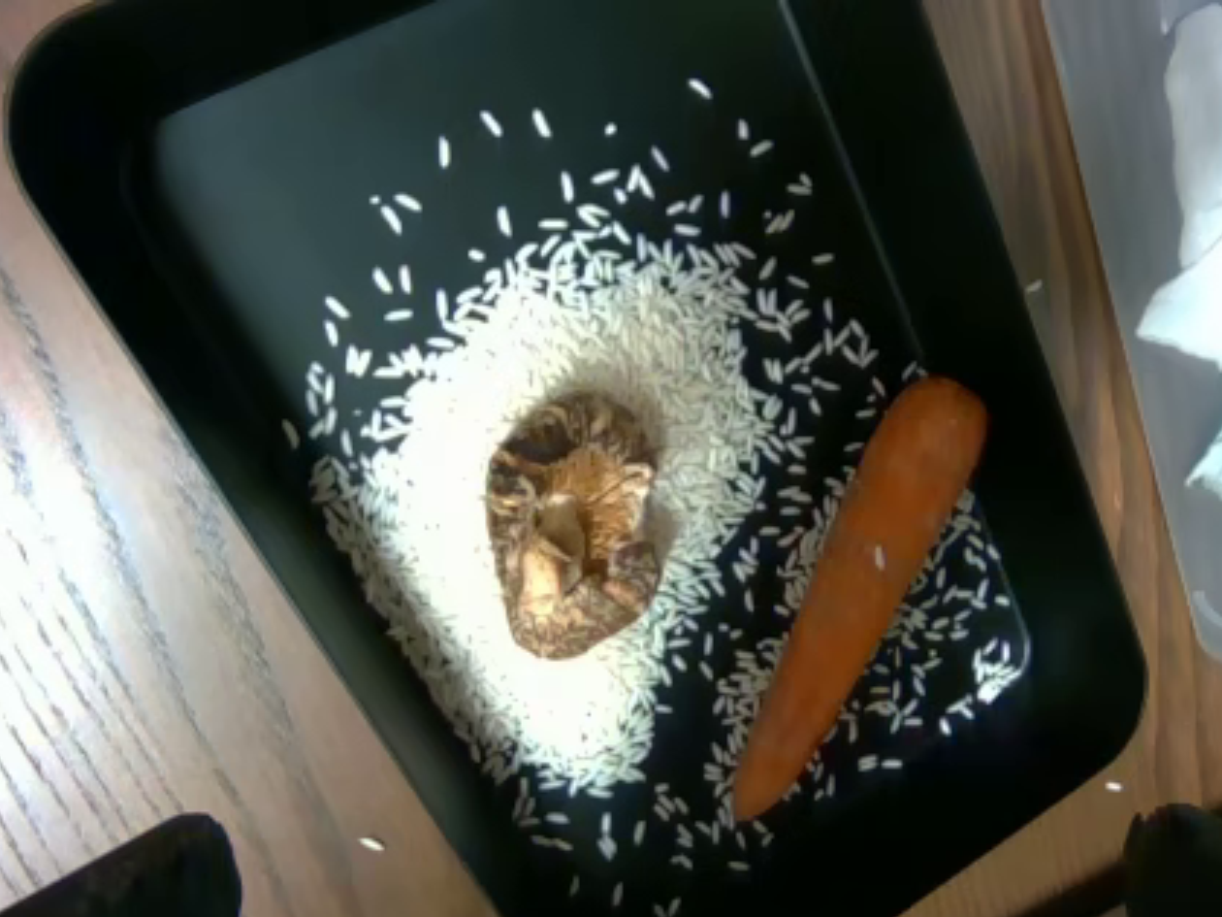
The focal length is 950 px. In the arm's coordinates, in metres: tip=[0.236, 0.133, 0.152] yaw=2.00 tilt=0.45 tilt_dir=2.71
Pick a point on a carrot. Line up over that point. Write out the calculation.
Carrot: pixel (906, 484)
Going straight down, the gripper lands at: (467, 556)
Error right in the image ≈ 0.112 m
Error up in the image ≈ 0.018 m
Image right, in the arm's axes = (cos(yaw), sin(yaw)) = (cos(2.00), sin(2.00)) = (-0.416, 0.909)
Image up, in the arm's axes = (-sin(yaw), cos(yaw)) = (-0.909, -0.416)
Move = error right × image right + error up × image up = 0.112 × (-0.416, 0.909) + 0.018 × (-0.909, -0.416) = (-0.063, 0.094) m
New position = tip + move = (0.236, 0.133) + (-0.063, 0.094) = (0.173, 0.227) m
Length of the move = √((-0.063)² + 0.094²) = 0.113 m
Lined up before moving (within 0.02 m)? 0.113 ≥ 0.02, so no
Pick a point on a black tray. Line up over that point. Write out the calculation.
Black tray: pixel (830, 68)
Going straight down, the gripper lands at: (467, 556)
Error right in the image ≈ 0.095 m
Error up in the image ≈ 0.126 m
Image right, in the arm's axes = (cos(yaw), sin(yaw)) = (cos(2.00), sin(2.00)) = (-0.416, 0.909)
Image up, in the arm's axes = (-sin(yaw), cos(yaw)) = (-0.909, -0.416)
Move = error right × image right + error up × image up = 0.095 × (-0.416, 0.909) + 0.126 × (-0.909, -0.416) = (-0.154, 0.034) m
New position = tip + move = (0.236, 0.133) + (-0.154, 0.034) = (0.082, 0.167) m
Length of the move = √((-0.154)² + 0.034²) = 0.158 m
Lined up before moving (within 0.02 m)? 0.158 ≥ 0.02, so no
